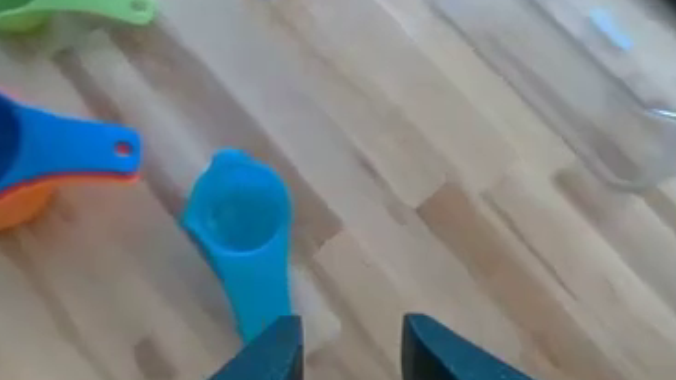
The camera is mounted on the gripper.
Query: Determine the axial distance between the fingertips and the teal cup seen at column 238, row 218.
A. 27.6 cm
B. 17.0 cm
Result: A. 27.6 cm
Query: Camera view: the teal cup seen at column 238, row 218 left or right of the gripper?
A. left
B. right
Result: A. left
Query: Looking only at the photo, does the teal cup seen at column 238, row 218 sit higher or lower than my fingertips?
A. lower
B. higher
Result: B. higher
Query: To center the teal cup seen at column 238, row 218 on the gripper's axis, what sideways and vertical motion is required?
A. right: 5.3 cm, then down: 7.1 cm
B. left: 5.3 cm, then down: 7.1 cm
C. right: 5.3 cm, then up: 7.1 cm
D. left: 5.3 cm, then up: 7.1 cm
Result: B. left: 5.3 cm, then down: 7.1 cm
